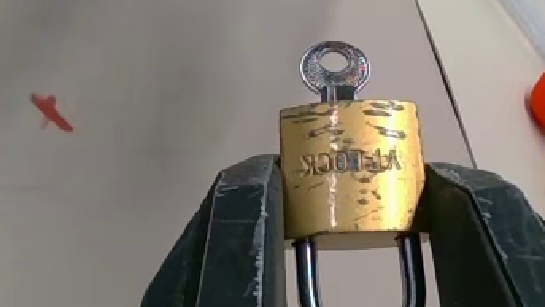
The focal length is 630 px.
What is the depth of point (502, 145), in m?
0.350
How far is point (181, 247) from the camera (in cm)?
7.6
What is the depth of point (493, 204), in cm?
8.2
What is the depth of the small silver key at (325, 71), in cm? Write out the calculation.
True span ≈ 1.3 cm
Edges: (299, 71), (369, 71)
Span in the image = 369 - 299 = 70 px
Distance = focal length * true span / span in the image = 630 * 1.3 / 70 = 11.7 cm
